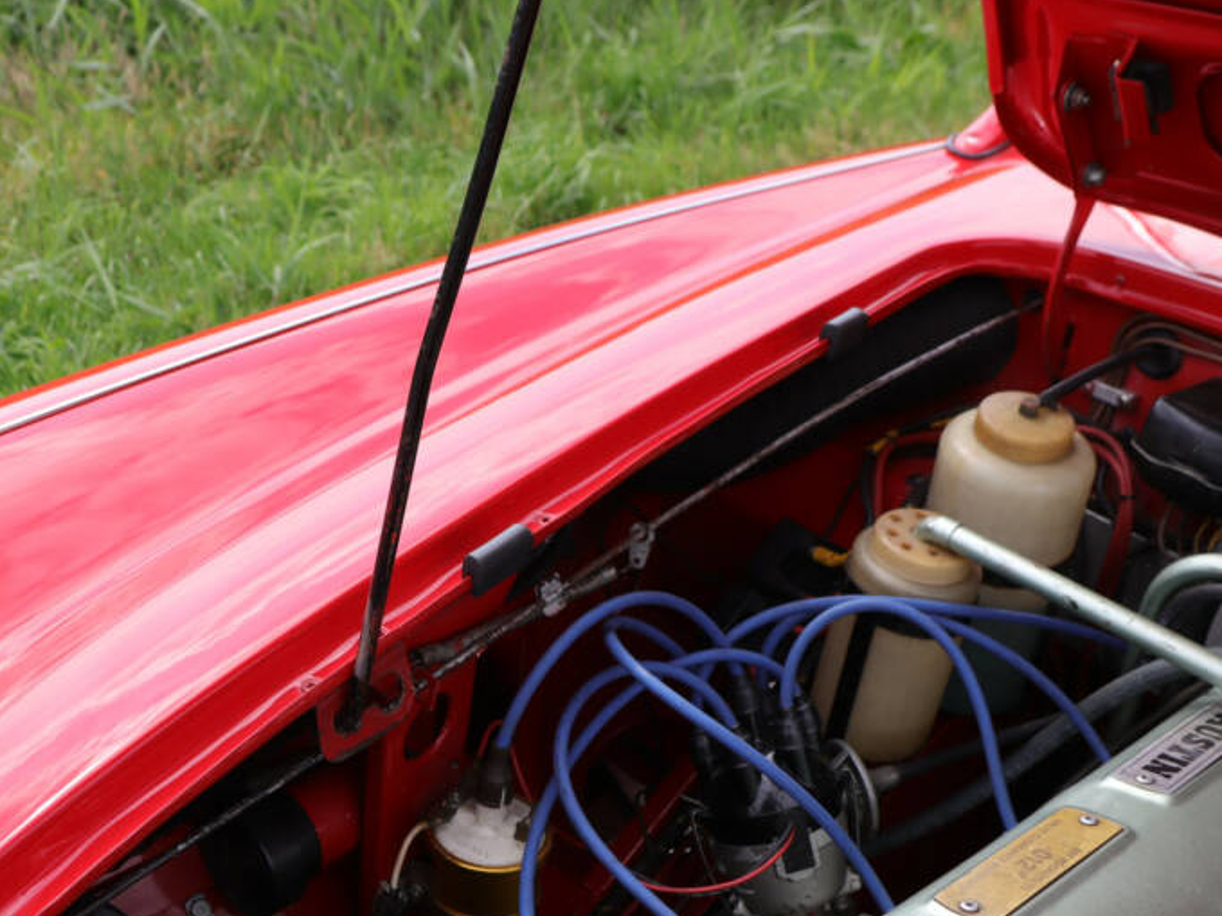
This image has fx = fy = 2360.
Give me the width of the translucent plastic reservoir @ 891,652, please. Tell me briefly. The physical width of the translucent plastic reservoir @ 891,652 comes out to 6.3 centimetres.
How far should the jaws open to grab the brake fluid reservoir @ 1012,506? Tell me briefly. The estimated width of the brake fluid reservoir @ 1012,506 is 7.5 centimetres.
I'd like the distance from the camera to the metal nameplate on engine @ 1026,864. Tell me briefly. The estimated depth of the metal nameplate on engine @ 1026,864 from the camera is 94.9 centimetres.
